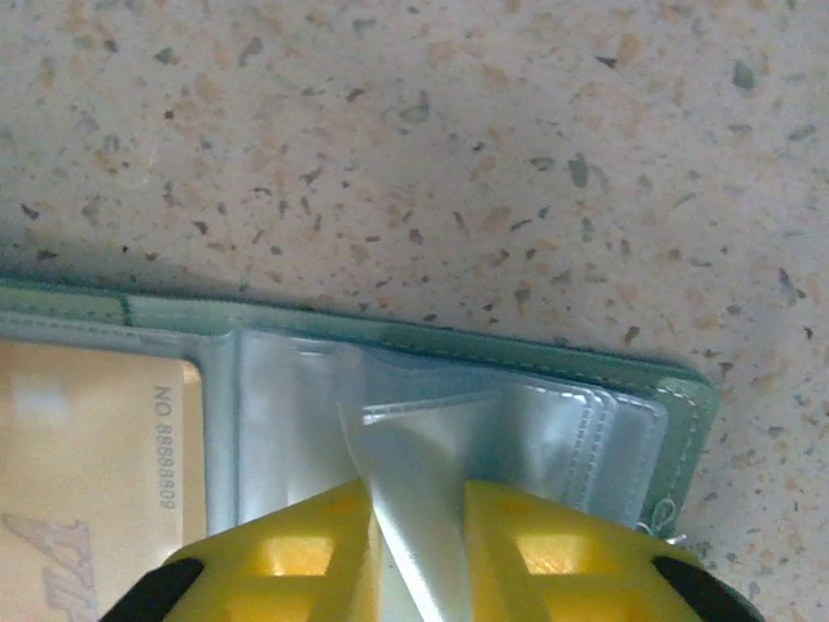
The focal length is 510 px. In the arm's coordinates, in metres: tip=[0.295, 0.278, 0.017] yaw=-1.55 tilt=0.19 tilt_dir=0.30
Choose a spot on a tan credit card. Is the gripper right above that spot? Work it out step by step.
Tan credit card: pixel (101, 441)
Spot straight below the gripper: (423, 503)
Offset right in the picture ≈ -0.057 m
Offset up in the picture ≈ 0.014 m
Picture right, in the arm's axes = (cos(yaw), sin(yaw)) = (cos(-1.55), sin(-1.55)) = (0.021, -1.000)
Picture up, in the arm's axes = (-sin(yaw), cos(yaw)) = (1.000, 0.021)
Move = offset right × picture right + offset up × picture up = -0.057 × (0.021, -1.000) + 0.014 × (1.000, 0.021) = (0.013, 0.057) m
Target = tip + move = (0.295, 0.278) + (0.013, 0.057) = (0.308, 0.335) m
Length of the move = √(0.013² + 0.057²) = 0.058 m
Lined up (within 0.02 m)? 0.058 ≥ 0.02, so no
